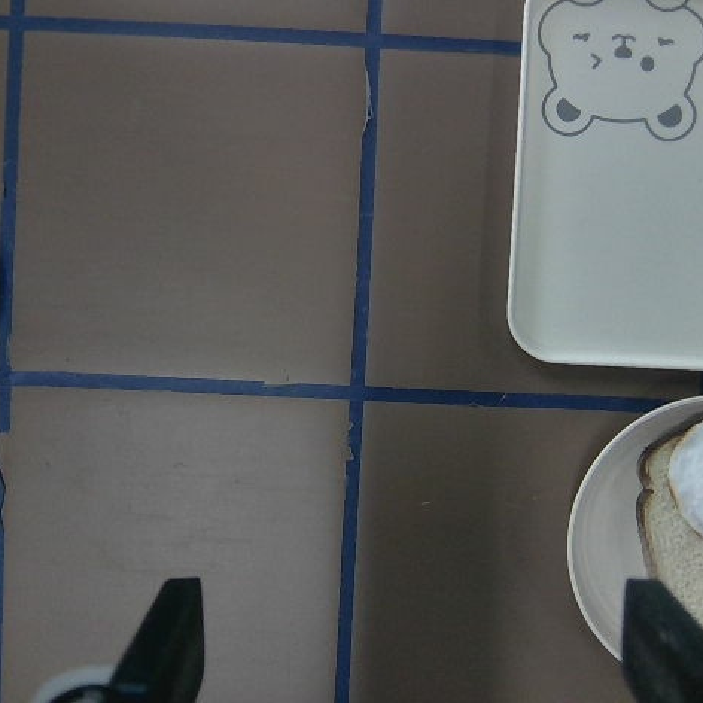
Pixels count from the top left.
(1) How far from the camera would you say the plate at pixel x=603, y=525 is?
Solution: 0.471 m
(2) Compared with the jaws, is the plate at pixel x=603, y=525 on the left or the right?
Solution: Right
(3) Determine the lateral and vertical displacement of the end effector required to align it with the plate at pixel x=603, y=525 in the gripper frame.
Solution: 0.156 m to the right; 0.098 m down
